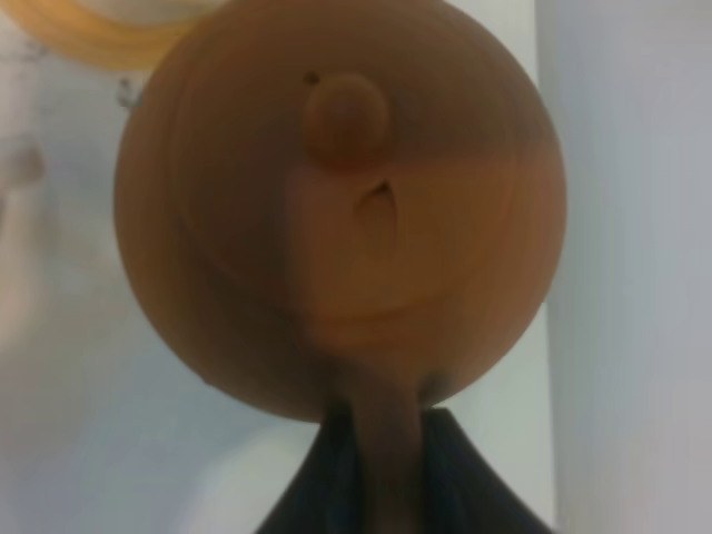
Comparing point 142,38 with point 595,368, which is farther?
point 595,368

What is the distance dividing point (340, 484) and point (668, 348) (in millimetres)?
312

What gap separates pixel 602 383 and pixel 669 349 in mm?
41

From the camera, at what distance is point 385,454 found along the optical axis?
0.099 meters

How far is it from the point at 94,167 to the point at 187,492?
0.350 ft

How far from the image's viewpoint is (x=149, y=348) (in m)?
0.203

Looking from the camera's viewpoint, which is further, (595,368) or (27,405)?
(595,368)

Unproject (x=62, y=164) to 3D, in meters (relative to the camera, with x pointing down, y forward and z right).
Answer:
(-0.028, 0.179, -0.076)

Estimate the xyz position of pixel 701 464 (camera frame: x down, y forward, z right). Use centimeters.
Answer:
(10.2, 35.8, 18.5)

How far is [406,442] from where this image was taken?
10.1cm

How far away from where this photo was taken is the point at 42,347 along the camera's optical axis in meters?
0.179

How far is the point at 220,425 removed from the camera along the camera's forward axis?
0.226 meters

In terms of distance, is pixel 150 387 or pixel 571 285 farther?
pixel 571 285

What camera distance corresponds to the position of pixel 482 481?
90mm

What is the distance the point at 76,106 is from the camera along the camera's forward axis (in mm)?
180

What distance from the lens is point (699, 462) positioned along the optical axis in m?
0.358
